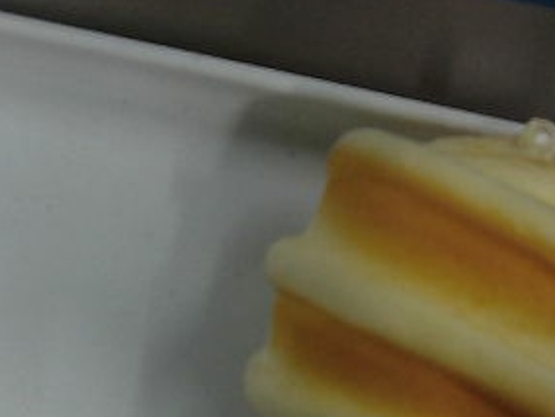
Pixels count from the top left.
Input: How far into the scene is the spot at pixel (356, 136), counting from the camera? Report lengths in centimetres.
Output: approximately 13.3 centimetres
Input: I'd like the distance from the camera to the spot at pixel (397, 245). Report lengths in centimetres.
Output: approximately 12.5 centimetres
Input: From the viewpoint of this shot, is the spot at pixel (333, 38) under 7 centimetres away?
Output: no
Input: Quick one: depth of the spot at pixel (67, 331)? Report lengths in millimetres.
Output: approximately 177 millimetres
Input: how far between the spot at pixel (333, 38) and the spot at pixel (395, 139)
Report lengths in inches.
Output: approximately 1.6 inches
